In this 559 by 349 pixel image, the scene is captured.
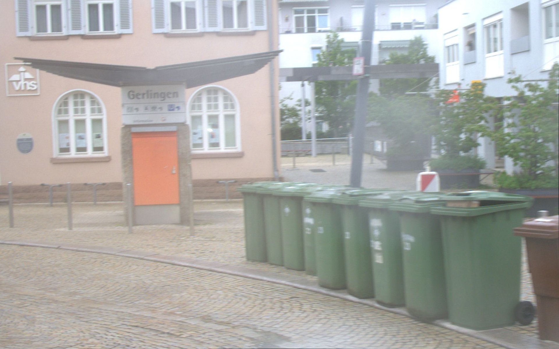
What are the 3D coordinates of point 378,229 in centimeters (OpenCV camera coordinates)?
(96, 55, 952)

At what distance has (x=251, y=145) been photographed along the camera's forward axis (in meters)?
30.3

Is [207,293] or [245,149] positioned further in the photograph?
[245,149]

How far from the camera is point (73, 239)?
18172 millimetres

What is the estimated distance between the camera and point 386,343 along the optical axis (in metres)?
8.32

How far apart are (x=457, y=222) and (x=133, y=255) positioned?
8.00 m

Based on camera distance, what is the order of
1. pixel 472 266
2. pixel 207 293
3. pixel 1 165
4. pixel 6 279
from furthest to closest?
1. pixel 1 165
2. pixel 6 279
3. pixel 207 293
4. pixel 472 266

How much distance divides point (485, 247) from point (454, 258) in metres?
0.36

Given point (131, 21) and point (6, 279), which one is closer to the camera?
point (6, 279)

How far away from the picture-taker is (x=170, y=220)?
2014 centimetres

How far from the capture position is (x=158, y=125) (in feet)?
65.5

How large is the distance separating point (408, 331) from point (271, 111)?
21796 mm

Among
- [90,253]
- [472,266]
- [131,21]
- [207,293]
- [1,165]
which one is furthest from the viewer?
[1,165]

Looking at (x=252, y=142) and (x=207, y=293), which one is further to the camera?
(x=252, y=142)

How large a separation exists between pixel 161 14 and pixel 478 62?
59.1 ft

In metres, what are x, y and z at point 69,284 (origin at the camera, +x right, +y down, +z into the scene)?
(-2.75, 1.49, 13.19)

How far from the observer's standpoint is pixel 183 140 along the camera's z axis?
20023 millimetres

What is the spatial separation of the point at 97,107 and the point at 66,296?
18575 millimetres

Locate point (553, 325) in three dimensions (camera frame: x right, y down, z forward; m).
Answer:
(2.06, 1.15, 7.46)

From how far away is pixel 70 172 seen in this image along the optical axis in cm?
2999

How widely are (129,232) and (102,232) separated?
542mm

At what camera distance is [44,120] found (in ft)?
97.9

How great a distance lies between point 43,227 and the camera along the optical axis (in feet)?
68.9
